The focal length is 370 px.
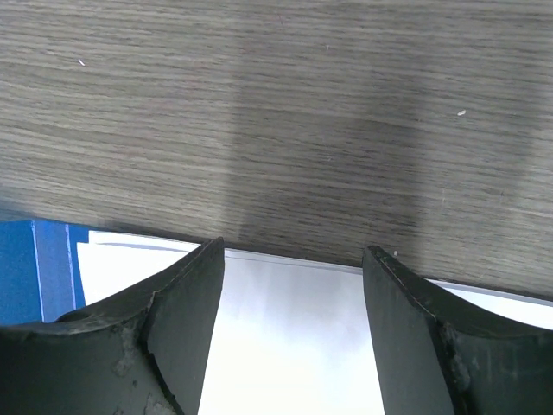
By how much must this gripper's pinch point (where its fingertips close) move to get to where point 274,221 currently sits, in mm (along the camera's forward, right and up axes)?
(8, -7, 11)

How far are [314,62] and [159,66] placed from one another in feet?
0.21

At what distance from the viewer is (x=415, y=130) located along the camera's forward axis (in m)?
0.13

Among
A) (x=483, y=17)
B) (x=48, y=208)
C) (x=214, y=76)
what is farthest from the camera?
(x=48, y=208)

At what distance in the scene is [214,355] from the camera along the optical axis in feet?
0.58

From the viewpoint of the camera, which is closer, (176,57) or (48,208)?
(176,57)

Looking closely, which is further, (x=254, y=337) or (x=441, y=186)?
(x=254, y=337)

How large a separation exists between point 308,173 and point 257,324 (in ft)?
0.24

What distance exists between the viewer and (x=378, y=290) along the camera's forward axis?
0.12 meters

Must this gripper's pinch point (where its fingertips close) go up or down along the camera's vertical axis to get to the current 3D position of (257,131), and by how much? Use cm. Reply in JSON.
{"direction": "up", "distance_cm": 4.7}

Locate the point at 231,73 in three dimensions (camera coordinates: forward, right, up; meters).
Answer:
(0.147, -0.018, 0.052)

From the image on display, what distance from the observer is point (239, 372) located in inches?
6.95

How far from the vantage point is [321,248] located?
0.506ft

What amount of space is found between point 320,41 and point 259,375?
0.480 feet

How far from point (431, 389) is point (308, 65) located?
0.11m

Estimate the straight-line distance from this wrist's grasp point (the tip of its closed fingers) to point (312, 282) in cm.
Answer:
1.9

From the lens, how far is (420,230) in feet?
0.47

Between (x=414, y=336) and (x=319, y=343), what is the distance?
0.09m

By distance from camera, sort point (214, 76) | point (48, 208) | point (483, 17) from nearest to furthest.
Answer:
1. point (483, 17)
2. point (214, 76)
3. point (48, 208)

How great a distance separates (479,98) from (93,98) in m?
0.15

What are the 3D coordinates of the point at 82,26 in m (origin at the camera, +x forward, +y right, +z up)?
(0.159, -0.080, 0.075)

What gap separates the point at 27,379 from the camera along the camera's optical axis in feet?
0.16

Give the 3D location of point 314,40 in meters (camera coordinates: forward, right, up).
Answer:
(0.136, 0.014, 0.061)

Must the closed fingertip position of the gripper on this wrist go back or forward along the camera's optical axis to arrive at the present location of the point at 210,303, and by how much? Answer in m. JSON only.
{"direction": "back", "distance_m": 0.022}

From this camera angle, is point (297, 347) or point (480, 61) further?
point (297, 347)

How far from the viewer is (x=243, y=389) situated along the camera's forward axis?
17.9 centimetres

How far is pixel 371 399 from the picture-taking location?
163mm
